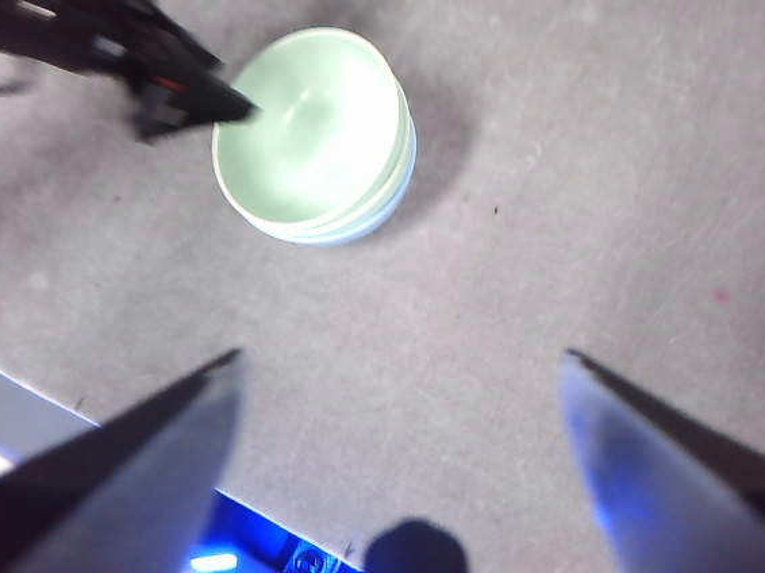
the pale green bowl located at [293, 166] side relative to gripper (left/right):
left
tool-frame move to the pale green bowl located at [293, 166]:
8.3 cm left, 3.7 cm down, 33.4 cm forward
